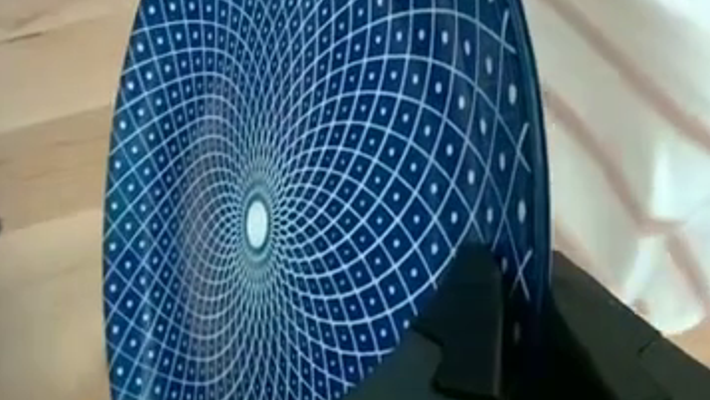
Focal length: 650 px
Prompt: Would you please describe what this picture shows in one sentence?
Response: A dark blue plate with a white pattern of curving lines and dots is seen close up beside black gripper parts, with a light wooden surface and a white cloth-like material with pinkish stripes behind it.

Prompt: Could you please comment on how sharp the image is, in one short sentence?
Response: The image is somewhat soft, and the background at the right is blurry.

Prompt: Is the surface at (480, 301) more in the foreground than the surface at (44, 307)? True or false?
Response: True

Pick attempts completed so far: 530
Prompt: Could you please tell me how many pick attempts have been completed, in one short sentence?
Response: So far, 530 pick attempts have been completed.

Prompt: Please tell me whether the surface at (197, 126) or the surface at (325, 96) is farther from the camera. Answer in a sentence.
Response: Between the surface at (197, 126) and the surface at (325, 96), the one lying at greater depth is the surface at (197, 126).

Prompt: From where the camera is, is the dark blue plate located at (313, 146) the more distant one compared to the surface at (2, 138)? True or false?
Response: False

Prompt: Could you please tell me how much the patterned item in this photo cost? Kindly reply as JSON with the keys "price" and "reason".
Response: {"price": null, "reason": "The price can't be told from the photo."}

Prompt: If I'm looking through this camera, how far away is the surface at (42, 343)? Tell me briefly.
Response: The depth of the surface at (42, 343) is 0.261 m.

